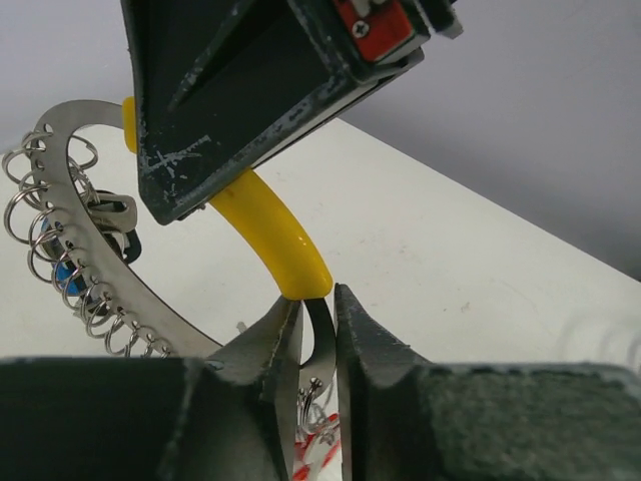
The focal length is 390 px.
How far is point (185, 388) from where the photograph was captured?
1.29 inches

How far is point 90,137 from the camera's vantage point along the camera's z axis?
52.5cm

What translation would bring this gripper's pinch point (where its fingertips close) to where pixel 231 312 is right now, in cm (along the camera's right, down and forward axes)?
(-8.4, 4.6, 22.1)

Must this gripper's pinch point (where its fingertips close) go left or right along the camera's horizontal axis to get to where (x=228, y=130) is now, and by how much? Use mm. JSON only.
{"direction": "left", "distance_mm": 22}

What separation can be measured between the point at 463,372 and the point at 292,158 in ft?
1.76

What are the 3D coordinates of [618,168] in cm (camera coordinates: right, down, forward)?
(36.8, -9.4, 48.0)

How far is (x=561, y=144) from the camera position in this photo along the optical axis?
50.8 cm

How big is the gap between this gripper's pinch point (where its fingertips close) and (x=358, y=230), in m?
0.33

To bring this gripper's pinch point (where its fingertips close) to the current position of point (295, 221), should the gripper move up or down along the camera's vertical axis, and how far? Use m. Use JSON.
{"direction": "up", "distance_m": 0.024}

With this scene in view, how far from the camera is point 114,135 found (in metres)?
0.53

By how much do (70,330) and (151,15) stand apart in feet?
1.08

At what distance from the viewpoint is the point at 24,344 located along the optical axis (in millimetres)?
321

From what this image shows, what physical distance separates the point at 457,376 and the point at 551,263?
52.2 centimetres

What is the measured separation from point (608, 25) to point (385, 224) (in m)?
0.32

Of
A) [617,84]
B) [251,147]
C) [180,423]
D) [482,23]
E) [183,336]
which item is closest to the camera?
[180,423]

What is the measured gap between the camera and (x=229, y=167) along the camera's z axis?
0.10m

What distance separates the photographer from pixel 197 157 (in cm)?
10.0

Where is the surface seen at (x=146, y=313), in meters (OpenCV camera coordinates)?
(-0.066, 0.026, 0.148)

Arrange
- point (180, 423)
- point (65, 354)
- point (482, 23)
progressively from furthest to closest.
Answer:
1. point (482, 23)
2. point (65, 354)
3. point (180, 423)

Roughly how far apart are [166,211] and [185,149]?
0.02 metres

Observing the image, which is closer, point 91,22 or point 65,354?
point 65,354

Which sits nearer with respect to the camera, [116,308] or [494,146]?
[116,308]

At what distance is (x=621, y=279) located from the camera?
477mm

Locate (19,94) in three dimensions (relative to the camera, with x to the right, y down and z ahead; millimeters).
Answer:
(-375, -186, 483)

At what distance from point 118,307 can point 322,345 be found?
86mm

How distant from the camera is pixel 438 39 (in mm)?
540

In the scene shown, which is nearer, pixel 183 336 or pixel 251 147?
pixel 251 147
